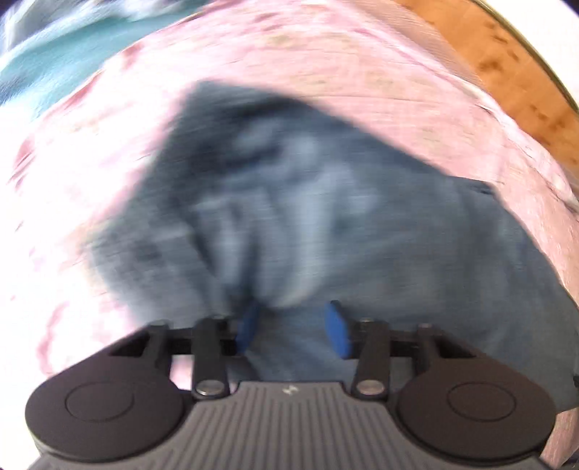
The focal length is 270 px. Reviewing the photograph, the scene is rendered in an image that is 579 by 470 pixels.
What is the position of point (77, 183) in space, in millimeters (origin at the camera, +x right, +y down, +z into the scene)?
(-165, -46, 154)

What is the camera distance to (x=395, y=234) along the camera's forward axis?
20.5 centimetres

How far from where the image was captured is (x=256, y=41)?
29.2 cm

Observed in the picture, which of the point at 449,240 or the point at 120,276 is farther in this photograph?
the point at 449,240

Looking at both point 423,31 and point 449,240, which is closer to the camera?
point 449,240

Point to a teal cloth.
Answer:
(66, 54)

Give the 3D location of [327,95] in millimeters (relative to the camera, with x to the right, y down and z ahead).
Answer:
(40, -174, 280)

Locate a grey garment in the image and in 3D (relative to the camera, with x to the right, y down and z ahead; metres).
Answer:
(326, 223), at (0.024, -0.015, 0.191)

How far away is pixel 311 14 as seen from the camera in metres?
0.376

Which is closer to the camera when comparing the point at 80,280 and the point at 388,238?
the point at 80,280

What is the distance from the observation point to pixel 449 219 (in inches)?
9.06

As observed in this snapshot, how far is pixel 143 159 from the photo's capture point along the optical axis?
0.180 m

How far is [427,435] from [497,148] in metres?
0.602

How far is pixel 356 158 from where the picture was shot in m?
0.207

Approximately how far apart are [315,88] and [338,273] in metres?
0.223

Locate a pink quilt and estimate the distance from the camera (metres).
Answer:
(362, 65), 0.344 metres

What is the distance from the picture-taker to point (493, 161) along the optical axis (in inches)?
15.09

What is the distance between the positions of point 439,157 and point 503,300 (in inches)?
7.88

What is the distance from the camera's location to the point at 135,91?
201 millimetres

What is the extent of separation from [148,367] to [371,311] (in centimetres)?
15.4
